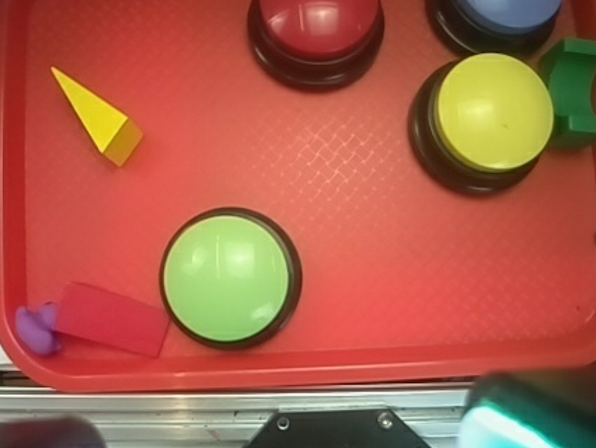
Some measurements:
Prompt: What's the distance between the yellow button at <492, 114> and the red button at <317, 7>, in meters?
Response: 0.117 meters

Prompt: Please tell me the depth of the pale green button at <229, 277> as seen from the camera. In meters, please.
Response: 0.257 meters

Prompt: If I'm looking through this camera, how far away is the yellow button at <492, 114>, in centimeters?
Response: 26.0 centimeters

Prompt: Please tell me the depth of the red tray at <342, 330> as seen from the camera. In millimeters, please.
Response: 288 millimeters

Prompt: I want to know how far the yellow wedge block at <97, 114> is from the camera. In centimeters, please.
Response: 26.3 centimeters

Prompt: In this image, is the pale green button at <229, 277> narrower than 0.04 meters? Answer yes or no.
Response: No

